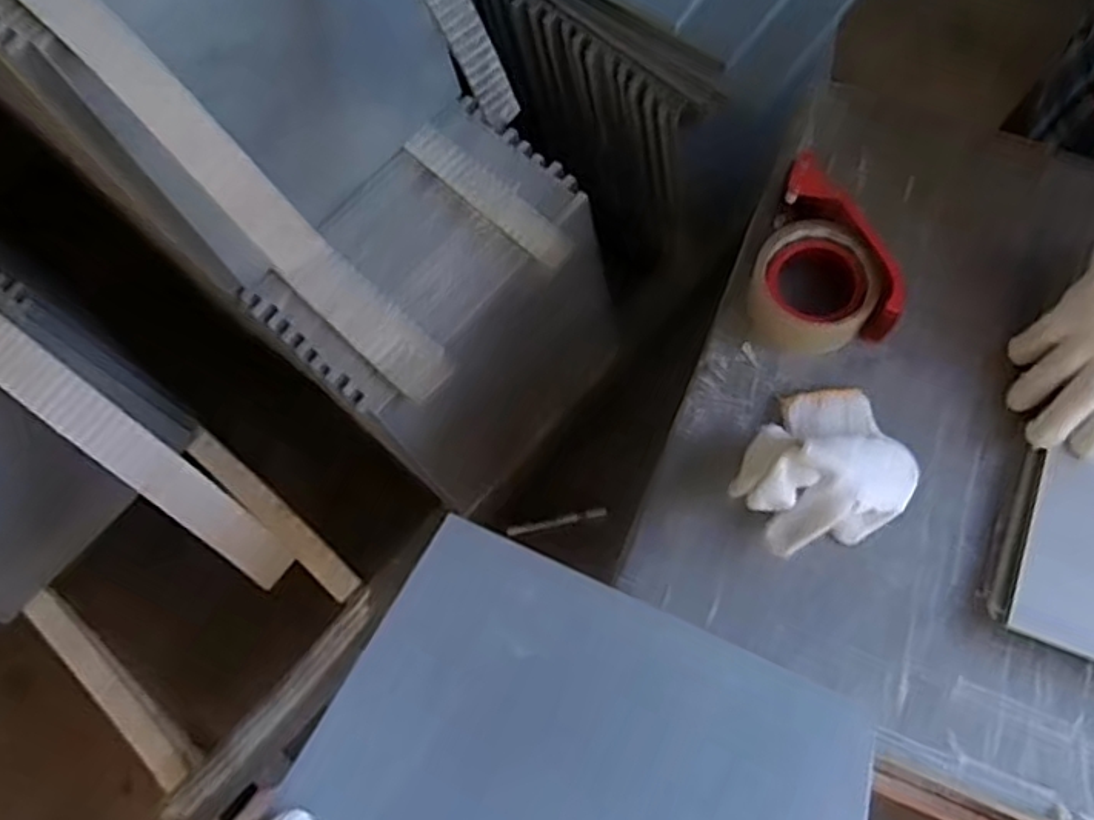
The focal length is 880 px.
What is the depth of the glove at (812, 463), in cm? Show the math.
Opposite edges: (767, 547), (904, 445)
Actual size ≈ 11.7 cm
Size in pixels = √((904 - 767)² + (547 - 445)²) = 171 px
Depth = focal length · actual size / size in pixels = 880 · 11.7 / 171 = 60.2 cm
